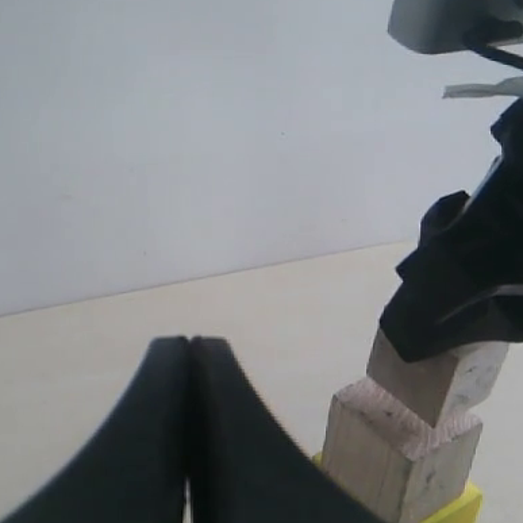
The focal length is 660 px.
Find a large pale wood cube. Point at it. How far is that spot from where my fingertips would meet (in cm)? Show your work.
Where the fingertips would meet: at (197, 386), depth ≈ 12.0 cm
Large pale wood cube: at (404, 468), depth ≈ 29.0 cm
Forward = object depth - fingertip depth = 29.0 - 12.0 = 17.0 cm
Right of the fingertips ≈ 9.2 cm
Down from the fingertips ≈ 8.0 cm
Straight-line distance = √(forward² + right² + down²) = √(17.0² + 9.2² + 8.0²) = 20.9 cm
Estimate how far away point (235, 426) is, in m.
0.085
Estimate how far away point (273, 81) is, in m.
0.671
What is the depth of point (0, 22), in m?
0.558
